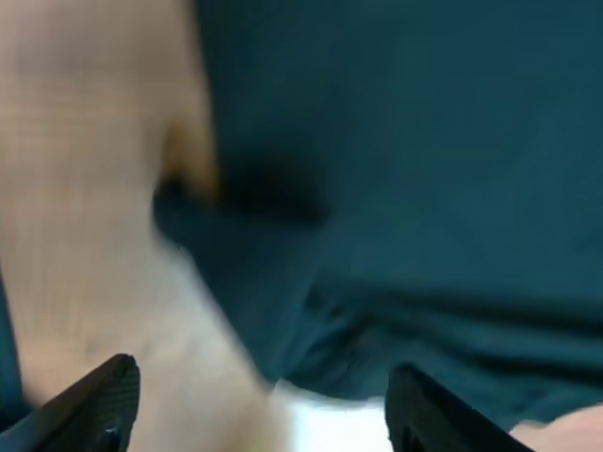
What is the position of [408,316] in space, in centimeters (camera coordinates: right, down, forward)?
(6.6, 5.6, 26.8)

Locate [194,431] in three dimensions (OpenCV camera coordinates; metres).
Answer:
(-0.080, 0.154, 0.307)

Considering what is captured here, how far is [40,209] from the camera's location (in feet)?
0.714

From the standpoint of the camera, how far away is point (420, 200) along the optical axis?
0.234 m

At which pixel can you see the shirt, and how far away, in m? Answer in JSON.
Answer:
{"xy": [434, 163], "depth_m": 0.225}

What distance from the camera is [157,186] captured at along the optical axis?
21.8cm

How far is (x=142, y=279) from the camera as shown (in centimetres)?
24.4

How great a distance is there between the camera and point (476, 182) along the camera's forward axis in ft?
0.760

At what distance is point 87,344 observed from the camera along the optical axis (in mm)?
263

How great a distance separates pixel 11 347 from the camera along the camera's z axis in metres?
0.257

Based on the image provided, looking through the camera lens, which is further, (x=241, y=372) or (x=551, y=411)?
(x=551, y=411)

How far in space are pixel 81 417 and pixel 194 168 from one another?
0.164 m

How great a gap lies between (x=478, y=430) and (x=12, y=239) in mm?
249

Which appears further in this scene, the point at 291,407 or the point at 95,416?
the point at 291,407

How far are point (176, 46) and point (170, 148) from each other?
0.160 ft

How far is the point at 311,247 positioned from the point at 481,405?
0.566ft

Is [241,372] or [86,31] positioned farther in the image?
[241,372]

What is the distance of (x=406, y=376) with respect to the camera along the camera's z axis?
8.8 cm
